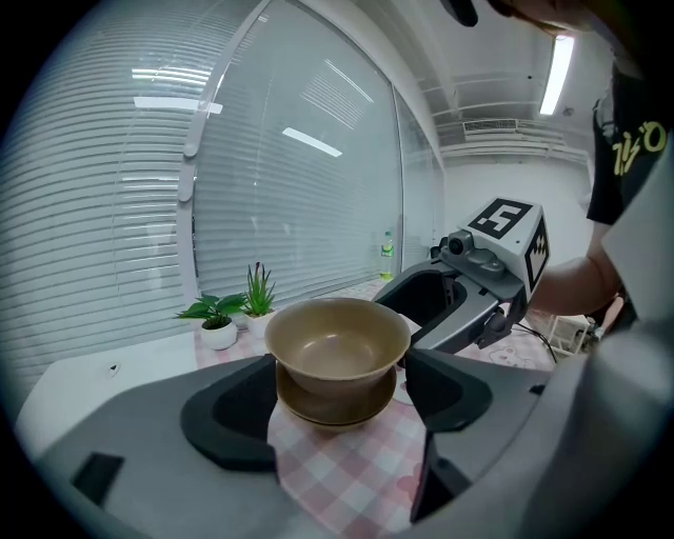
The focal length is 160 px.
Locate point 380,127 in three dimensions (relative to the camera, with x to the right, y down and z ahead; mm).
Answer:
(249, -845, 729)

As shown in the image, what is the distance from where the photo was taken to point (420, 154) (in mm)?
1264

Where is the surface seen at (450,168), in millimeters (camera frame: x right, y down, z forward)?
(2117, -1941, 2330)

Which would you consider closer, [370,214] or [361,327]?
[361,327]

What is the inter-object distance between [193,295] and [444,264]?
43.7 centimetres

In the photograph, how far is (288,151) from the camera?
1.307ft

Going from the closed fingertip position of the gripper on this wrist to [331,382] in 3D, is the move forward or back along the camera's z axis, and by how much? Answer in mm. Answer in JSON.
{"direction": "back", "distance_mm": 45}

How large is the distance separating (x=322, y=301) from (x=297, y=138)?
543mm

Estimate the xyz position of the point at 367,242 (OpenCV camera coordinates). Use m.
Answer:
(0.137, -0.137, 0.745)

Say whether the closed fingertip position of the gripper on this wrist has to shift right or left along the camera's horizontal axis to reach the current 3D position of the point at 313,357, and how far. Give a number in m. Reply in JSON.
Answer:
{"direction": "left", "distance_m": 0.027}

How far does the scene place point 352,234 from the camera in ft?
2.168

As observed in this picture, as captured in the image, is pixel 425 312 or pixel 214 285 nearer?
pixel 425 312

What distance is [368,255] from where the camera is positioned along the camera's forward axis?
76.4 centimetres

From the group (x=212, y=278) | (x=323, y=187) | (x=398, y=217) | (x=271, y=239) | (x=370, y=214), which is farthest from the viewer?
(x=398, y=217)

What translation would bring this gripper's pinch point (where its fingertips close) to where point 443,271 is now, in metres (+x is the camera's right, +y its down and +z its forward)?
(0.109, -0.054, 0.047)

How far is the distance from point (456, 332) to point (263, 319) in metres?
0.276

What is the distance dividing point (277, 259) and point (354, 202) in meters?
0.412

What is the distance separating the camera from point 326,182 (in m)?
0.523

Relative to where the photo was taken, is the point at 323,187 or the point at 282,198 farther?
the point at 323,187

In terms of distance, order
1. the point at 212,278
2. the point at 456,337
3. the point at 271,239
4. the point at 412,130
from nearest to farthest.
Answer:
the point at 456,337 → the point at 212,278 → the point at 271,239 → the point at 412,130

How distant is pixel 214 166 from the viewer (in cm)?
27.0

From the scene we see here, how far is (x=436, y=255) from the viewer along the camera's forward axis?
1617mm

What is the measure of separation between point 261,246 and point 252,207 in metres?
0.104

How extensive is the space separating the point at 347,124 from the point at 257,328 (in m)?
0.819

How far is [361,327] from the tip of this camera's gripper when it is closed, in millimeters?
16

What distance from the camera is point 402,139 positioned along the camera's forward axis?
92.7cm

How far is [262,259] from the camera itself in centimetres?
40.2
